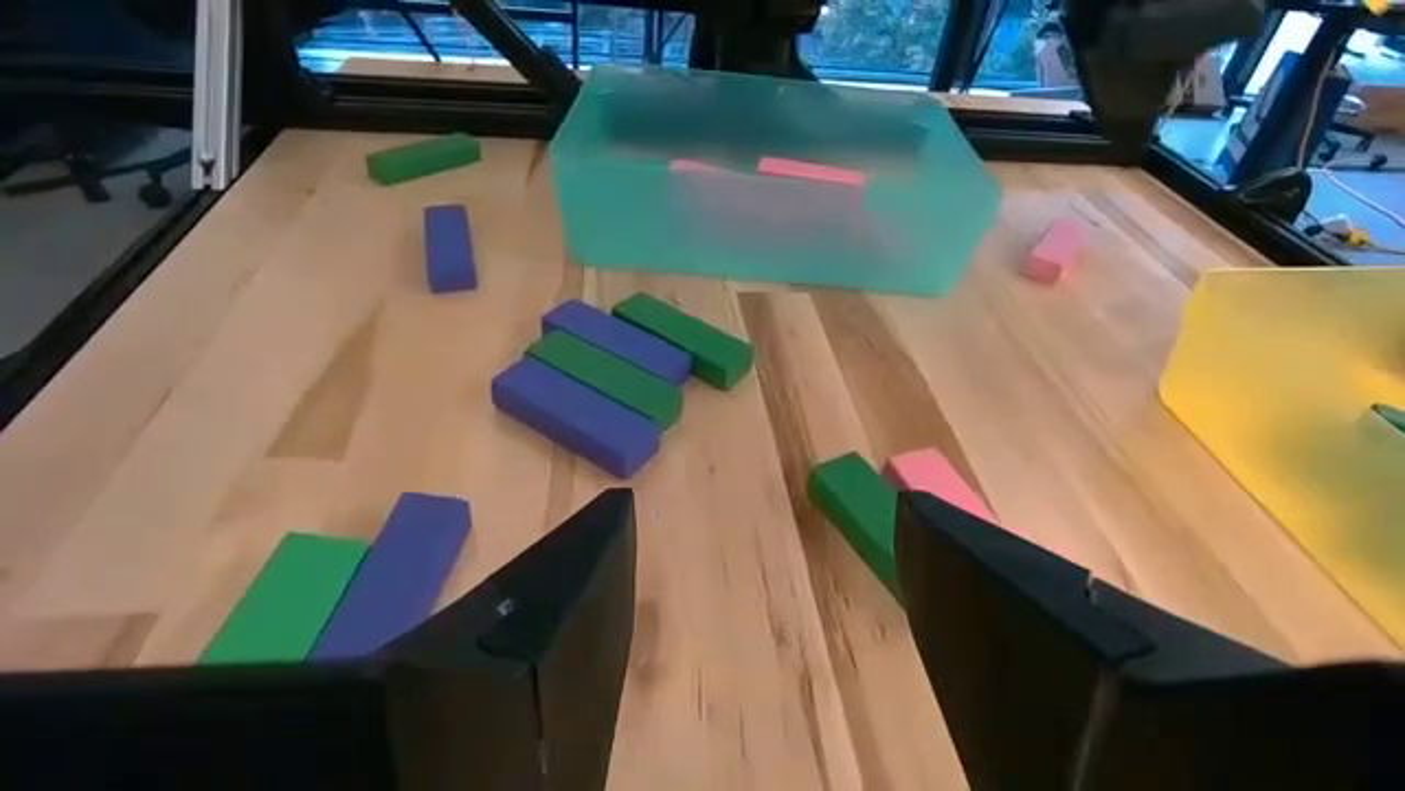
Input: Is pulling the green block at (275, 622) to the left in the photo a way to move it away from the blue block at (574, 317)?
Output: Yes
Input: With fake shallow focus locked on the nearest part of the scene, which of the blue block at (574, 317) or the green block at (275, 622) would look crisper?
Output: The green block
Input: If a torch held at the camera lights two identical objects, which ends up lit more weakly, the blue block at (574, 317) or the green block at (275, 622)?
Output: The blue block
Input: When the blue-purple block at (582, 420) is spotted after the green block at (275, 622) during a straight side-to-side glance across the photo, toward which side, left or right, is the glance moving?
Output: Right
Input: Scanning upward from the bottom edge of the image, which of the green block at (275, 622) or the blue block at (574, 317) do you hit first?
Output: The green block
